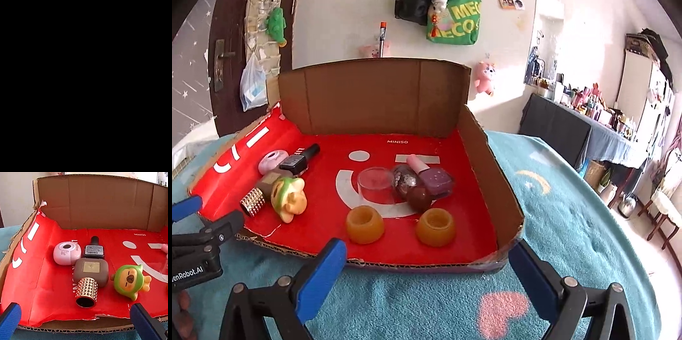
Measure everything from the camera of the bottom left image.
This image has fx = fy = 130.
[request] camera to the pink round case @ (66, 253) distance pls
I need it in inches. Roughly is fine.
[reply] Approximately 8 in
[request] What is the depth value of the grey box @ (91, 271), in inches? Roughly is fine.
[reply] Approximately 7 in
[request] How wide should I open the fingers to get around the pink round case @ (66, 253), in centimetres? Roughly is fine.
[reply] Approximately 4 cm
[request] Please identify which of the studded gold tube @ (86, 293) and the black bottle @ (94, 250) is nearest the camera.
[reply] The studded gold tube
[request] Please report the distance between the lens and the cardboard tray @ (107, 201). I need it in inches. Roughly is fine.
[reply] Approximately 11 in
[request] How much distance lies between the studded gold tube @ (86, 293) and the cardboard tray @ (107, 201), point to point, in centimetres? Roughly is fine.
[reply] Approximately 24 cm
